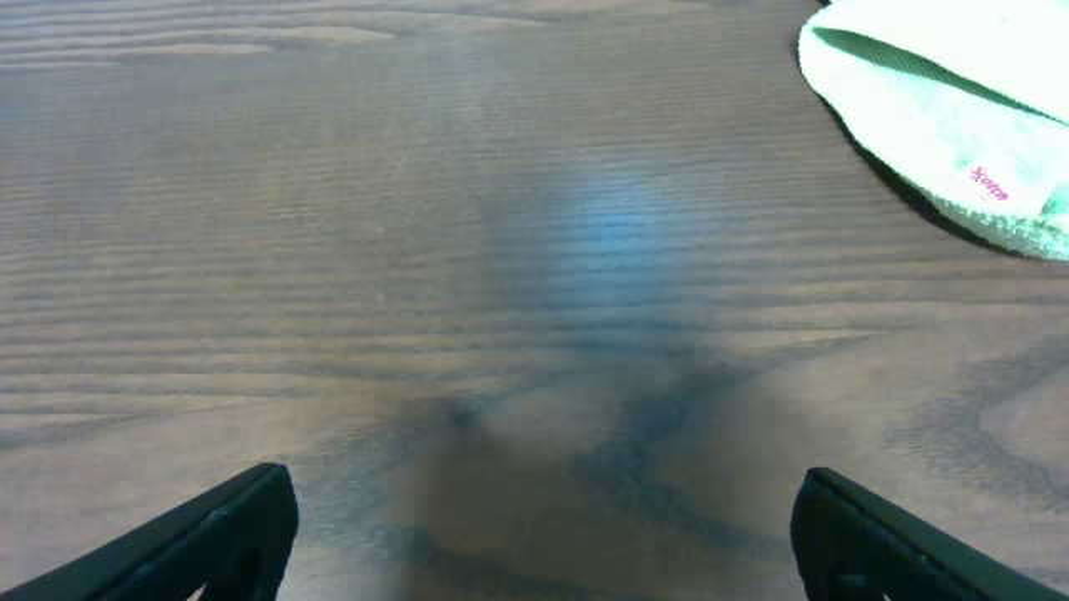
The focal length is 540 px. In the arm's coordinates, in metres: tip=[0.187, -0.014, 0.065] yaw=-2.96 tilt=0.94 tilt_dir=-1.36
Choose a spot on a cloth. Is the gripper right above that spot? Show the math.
Cloth: at (932, 72)
Going straight down, the gripper lands at: (542, 530)
Gap right in the image ≈ 0.174 m
Gap up in the image ≈ 0.192 m
Image right, in the arm's axes = (cos(yaw), sin(yaw)) = (cos(-2.96), sin(-2.96)) = (-0.984, -0.181)
Image up, in the arm's axes = (-sin(yaw), cos(yaw)) = (0.181, -0.984)
Move = gap right × image right + gap up × image up = 0.174 × (-0.984, -0.181) + 0.192 × (0.181, -0.984) = (-0.136, -0.220) m
Goal = tip + move = (0.187, -0.014) + (-0.136, -0.220) = (0.051, -0.234) m
Length of the move = √((-0.136)² + (-0.220)²) = 0.259 m
Lined up (within 0.02 m)? 0.259 ≥ 0.02, so no
